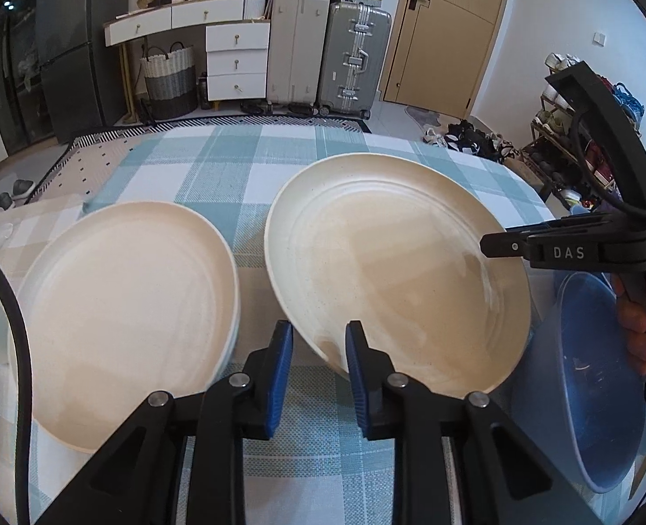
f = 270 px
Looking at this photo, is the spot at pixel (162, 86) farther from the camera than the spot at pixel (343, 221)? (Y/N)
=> Y.
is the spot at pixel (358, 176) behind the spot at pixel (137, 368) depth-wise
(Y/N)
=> Y.
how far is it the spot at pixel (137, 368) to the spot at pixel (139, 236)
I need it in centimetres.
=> I get 12.8 centimetres.
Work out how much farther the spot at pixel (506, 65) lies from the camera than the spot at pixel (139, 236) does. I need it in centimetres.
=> That's about 139.0 centimetres.
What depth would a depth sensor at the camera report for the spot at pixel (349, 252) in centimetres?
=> Around 21.4 centimetres.
